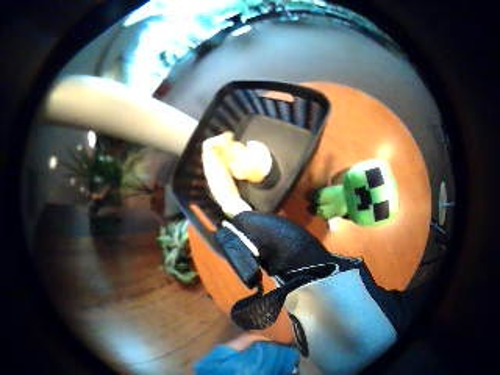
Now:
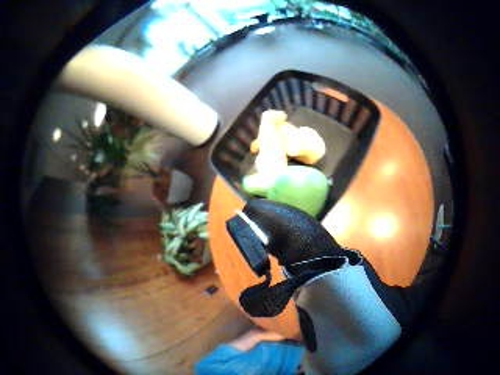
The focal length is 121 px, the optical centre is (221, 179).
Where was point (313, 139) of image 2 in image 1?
[257, 152]
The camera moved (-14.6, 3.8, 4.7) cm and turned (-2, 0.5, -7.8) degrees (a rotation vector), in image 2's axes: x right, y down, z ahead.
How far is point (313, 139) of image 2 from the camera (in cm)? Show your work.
In image 1: (257, 152)
Lens distortion: too large to triangulate
Depth by eye ≈ 27.2 cm
